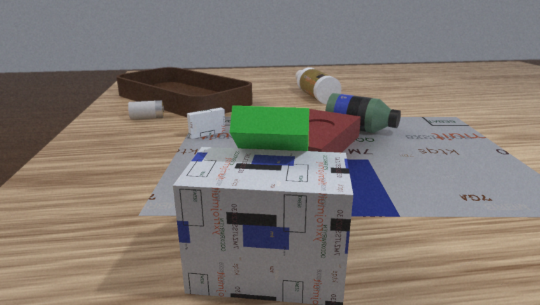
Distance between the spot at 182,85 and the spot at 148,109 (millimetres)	265
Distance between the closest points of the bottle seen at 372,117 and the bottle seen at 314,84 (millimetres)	111
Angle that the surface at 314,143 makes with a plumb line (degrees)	90
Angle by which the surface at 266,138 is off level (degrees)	40
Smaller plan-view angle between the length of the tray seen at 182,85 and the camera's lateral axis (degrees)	41
